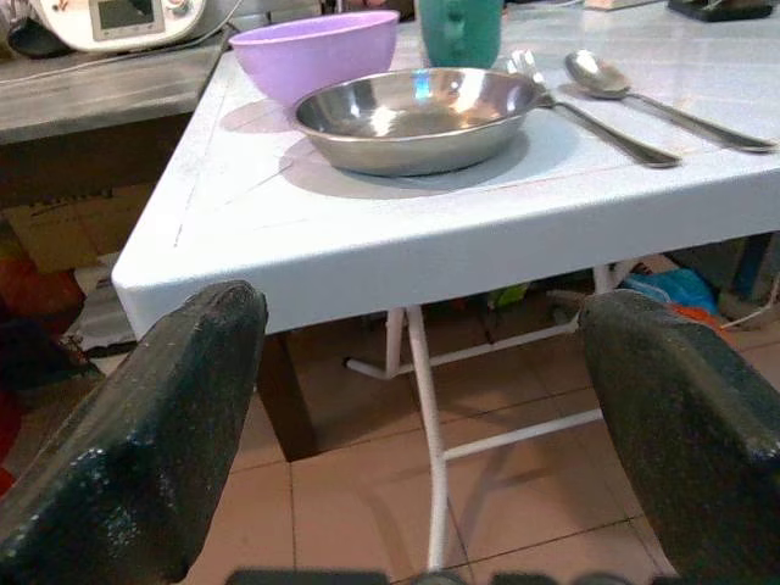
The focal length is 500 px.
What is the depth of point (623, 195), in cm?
24.1
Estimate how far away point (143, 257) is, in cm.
23.7
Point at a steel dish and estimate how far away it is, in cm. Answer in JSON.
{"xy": [414, 116], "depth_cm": 35.6}
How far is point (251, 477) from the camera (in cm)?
95.2
